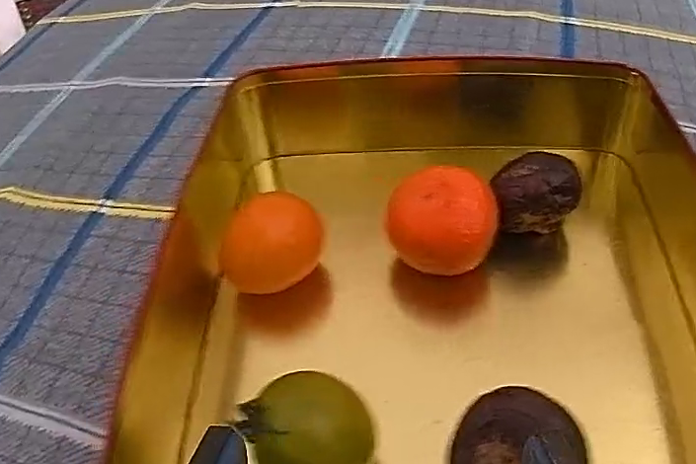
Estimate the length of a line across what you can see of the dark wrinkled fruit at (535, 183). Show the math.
Physical span ~ 3.2 cm
Edges: (529, 152), (546, 233)
Span in pixels = sqrt((546 - 529)**2 + (233 - 152)**2) = 83 px
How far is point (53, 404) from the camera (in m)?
0.194
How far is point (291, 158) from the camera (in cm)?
26.9
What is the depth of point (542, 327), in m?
0.206
